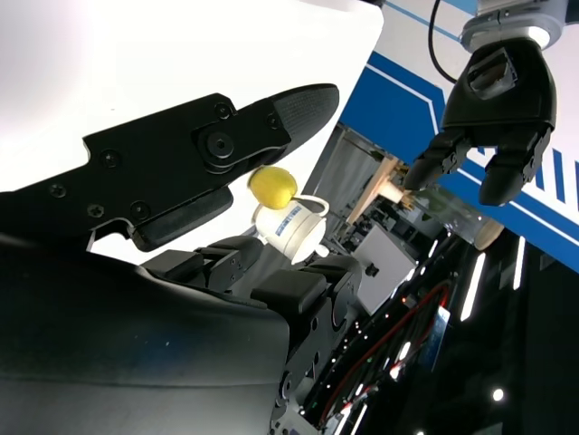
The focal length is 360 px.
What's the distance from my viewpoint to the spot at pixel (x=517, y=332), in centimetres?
320 cm
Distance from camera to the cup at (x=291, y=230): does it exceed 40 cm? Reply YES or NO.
YES
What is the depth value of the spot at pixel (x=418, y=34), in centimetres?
108 cm
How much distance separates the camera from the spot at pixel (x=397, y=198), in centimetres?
158 cm
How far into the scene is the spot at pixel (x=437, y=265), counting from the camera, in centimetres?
525 cm
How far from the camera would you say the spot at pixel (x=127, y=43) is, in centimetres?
22 cm
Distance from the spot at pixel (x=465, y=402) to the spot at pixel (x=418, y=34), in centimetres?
316 cm
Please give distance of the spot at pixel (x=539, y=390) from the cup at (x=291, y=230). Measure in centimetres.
304 cm
